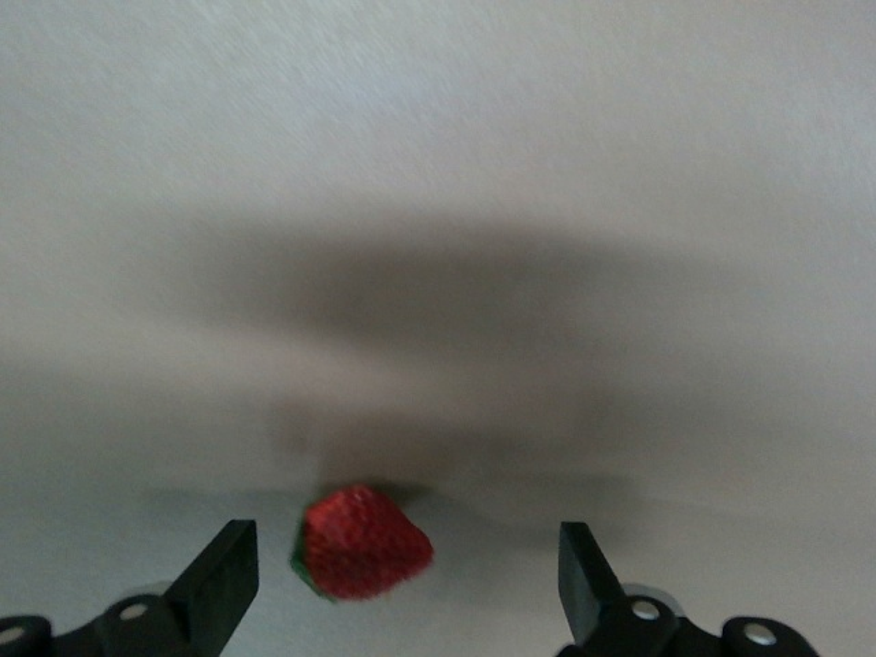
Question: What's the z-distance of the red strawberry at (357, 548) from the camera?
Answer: The red strawberry at (357, 548) sits about 13.8 centimeters away.

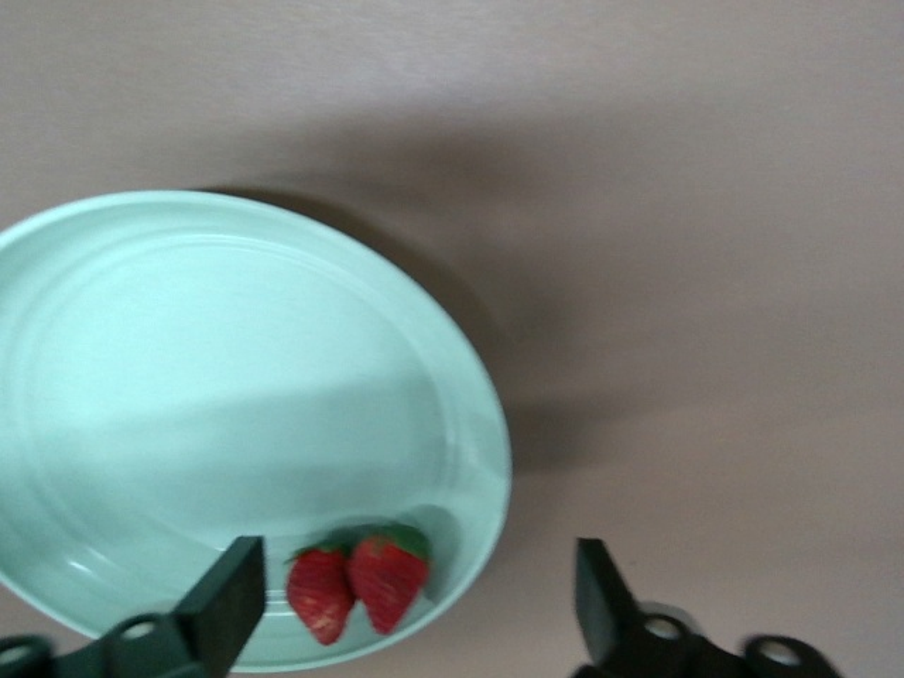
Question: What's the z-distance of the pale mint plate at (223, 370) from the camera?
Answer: The pale mint plate at (223, 370) sits about 19.5 centimeters away.

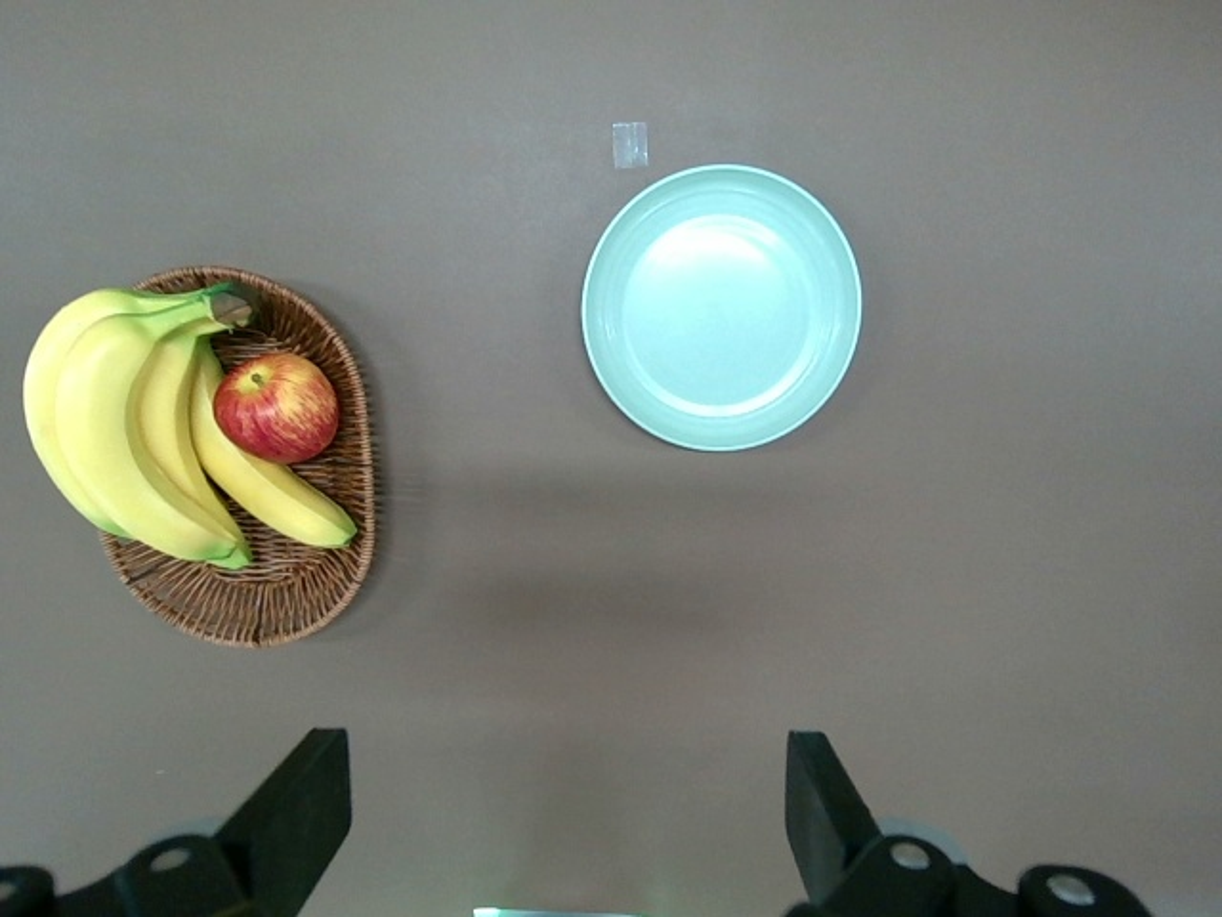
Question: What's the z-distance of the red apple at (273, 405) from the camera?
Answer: The red apple at (273, 405) sits about 48.6 centimeters away.

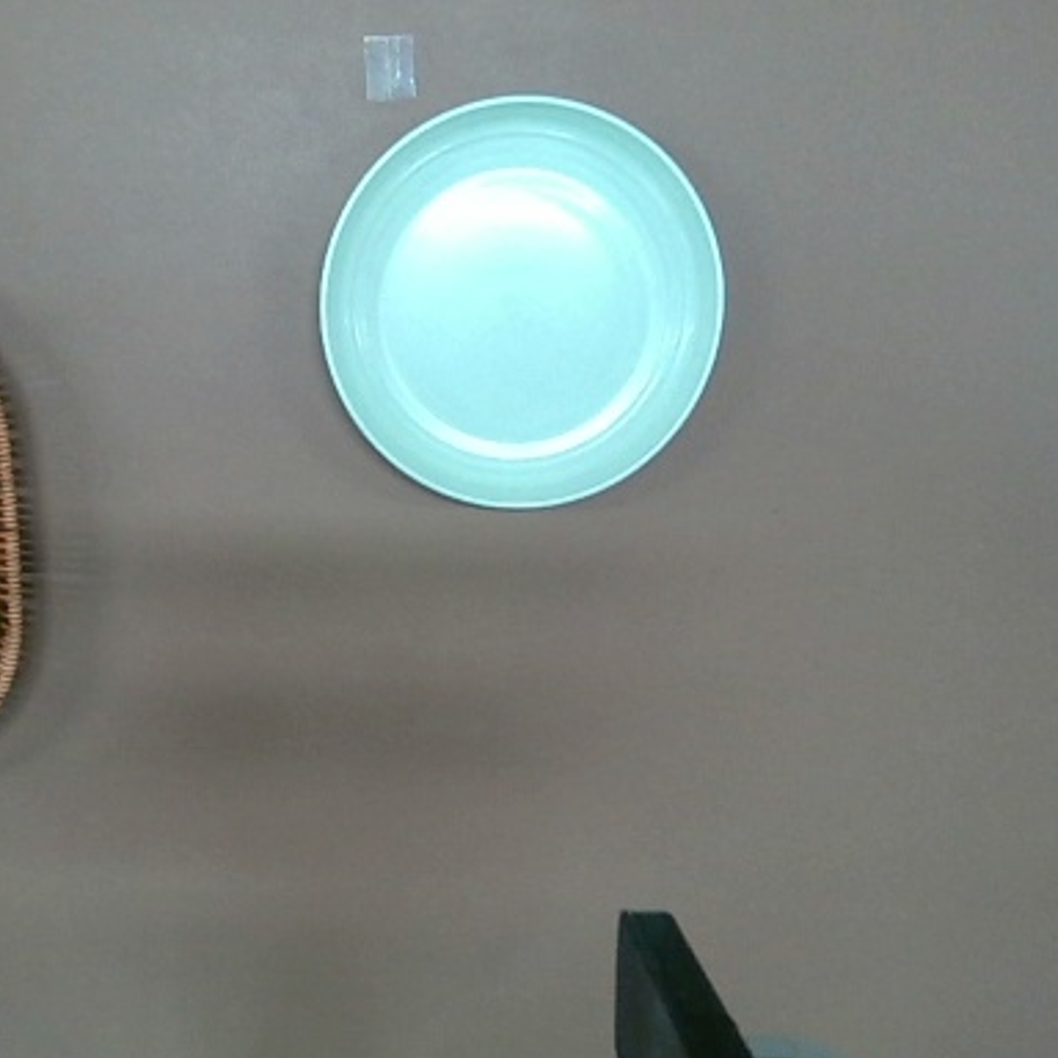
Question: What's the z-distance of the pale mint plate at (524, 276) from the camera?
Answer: The pale mint plate at (524, 276) sits about 53.6 centimeters away.

